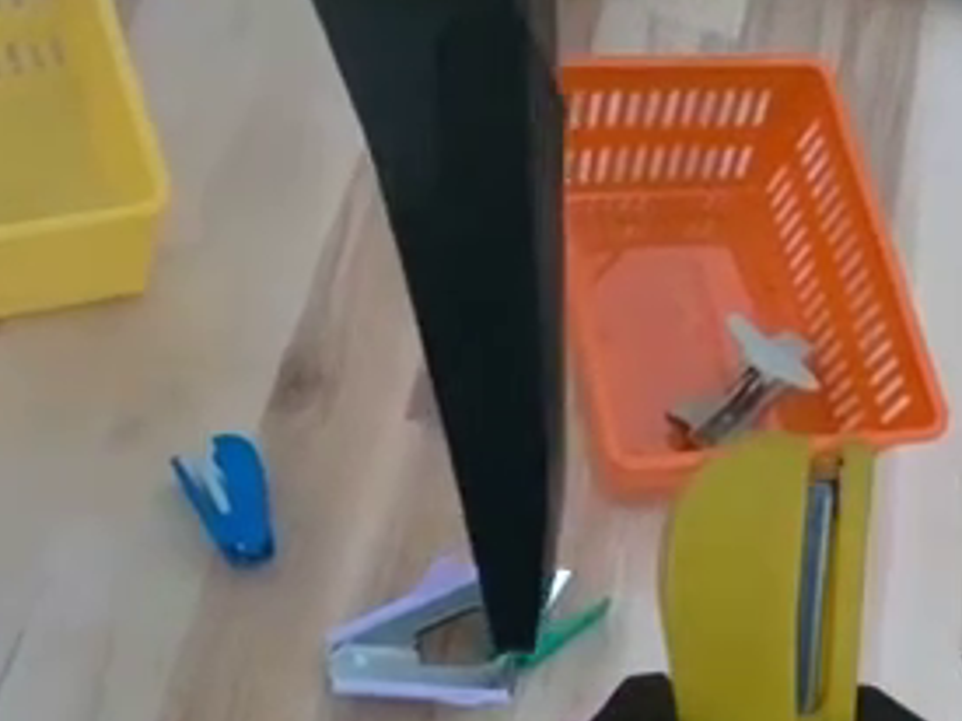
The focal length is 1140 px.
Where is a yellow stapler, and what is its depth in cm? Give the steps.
Pixel: (753, 603)
Endpoints: (668, 655), (860, 671)
Size in the image = √((860 - 668)² + (671 - 655)²) = 193 px
Real size ≈ 1.6 cm
Distance from the camera = focal length · real size / size in the image = 1140 · 1.6 / 193 = 9.5 cm
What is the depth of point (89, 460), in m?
0.35
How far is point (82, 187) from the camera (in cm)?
38.6
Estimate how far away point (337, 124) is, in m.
0.42
